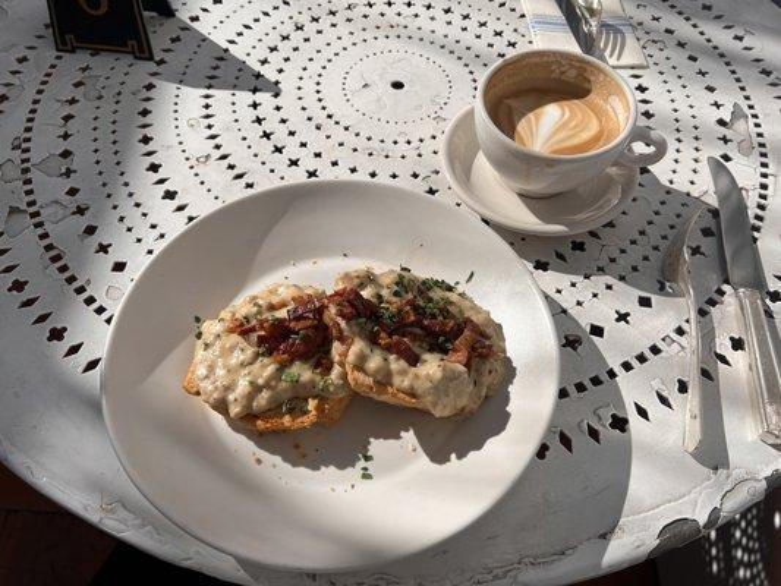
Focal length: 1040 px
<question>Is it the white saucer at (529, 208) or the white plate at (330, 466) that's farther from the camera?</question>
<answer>It's the white saucer.</answer>
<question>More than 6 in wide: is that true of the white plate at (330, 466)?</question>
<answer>Yes.</answer>
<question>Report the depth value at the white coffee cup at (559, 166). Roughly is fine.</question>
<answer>Close to 26 in.</answer>
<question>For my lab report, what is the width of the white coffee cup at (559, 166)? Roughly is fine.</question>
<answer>roughly 4 in</answer>
